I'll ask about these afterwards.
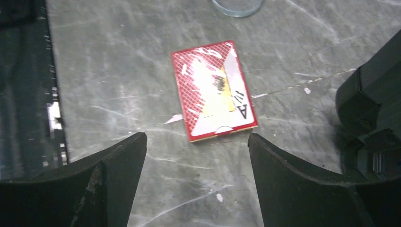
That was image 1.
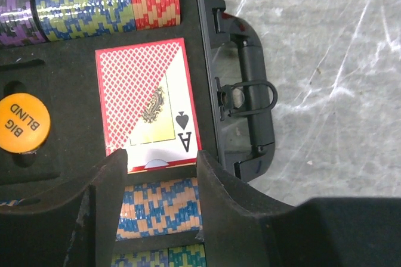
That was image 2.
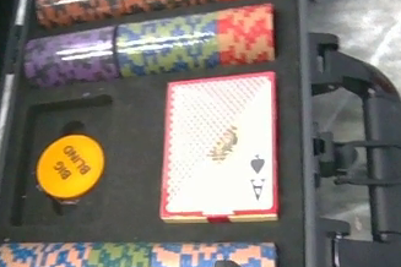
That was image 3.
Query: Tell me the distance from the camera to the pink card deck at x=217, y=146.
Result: roughly 31.3 centimeters
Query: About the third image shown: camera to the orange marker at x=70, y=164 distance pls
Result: roughly 36.9 centimeters
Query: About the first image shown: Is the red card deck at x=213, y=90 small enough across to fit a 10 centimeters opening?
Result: yes
